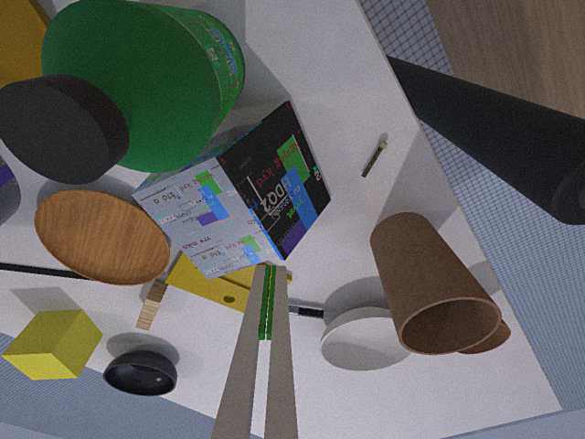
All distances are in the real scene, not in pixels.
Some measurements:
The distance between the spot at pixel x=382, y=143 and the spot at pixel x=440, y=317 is 17.3 centimetres.
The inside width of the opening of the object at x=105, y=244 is 13.0 centimetres.
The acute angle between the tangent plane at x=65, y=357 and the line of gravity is 0°.
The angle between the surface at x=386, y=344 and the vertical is 45°.
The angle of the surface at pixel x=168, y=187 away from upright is 90°.
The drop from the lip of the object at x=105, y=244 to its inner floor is 1.1 centimetres.
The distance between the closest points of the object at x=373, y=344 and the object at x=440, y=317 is 5.8 centimetres.
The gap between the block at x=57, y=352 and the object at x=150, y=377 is 3.2 centimetres.
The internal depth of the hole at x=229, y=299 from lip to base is 0.6 centimetres.
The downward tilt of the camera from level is 54°.
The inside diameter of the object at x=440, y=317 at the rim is 7.3 centimetres.
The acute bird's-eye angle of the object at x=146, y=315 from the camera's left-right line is 62°.
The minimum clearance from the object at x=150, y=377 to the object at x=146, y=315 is 8.4 centimetres.
